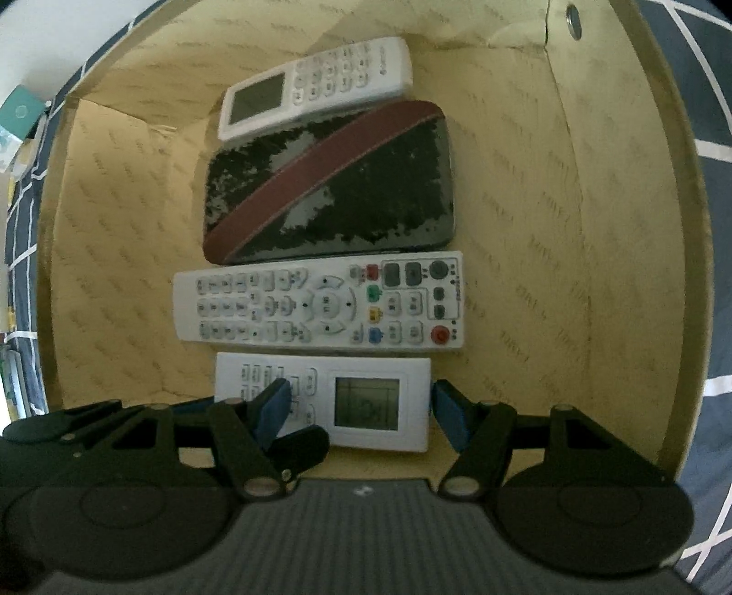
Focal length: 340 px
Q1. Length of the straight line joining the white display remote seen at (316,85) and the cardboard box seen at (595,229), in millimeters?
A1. 171mm

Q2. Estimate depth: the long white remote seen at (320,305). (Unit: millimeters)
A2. 165mm

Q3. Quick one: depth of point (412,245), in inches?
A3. 6.0in

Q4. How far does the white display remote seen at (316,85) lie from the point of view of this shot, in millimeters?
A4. 163mm

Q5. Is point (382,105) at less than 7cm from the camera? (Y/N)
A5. N

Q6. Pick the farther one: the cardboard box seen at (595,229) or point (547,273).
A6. point (547,273)

